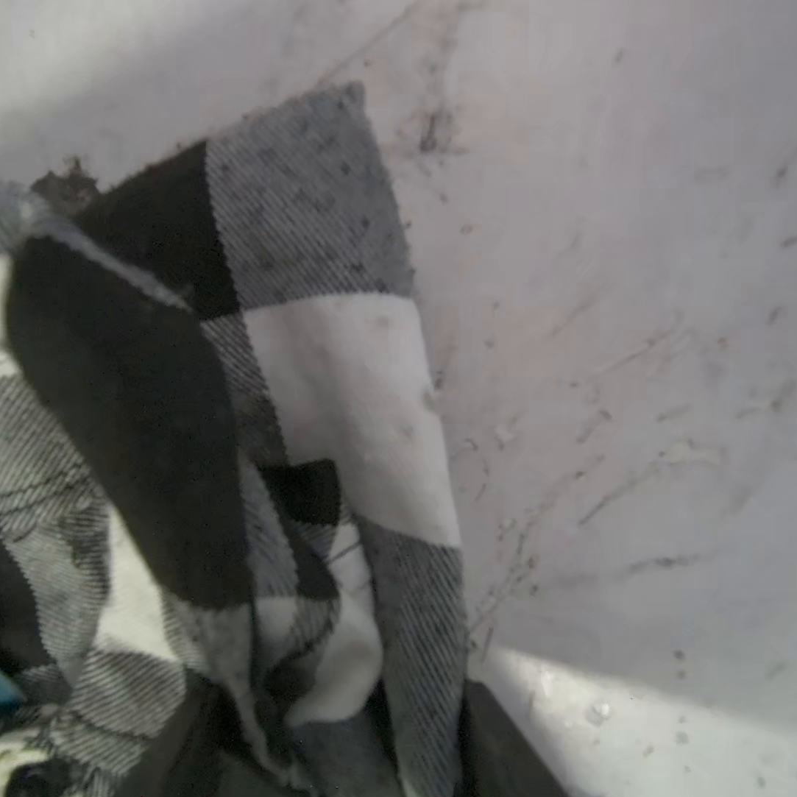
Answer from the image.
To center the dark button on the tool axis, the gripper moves 6.5 centimeters left and 2.9 centimeters down.
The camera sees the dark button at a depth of 11.2 centimeters.
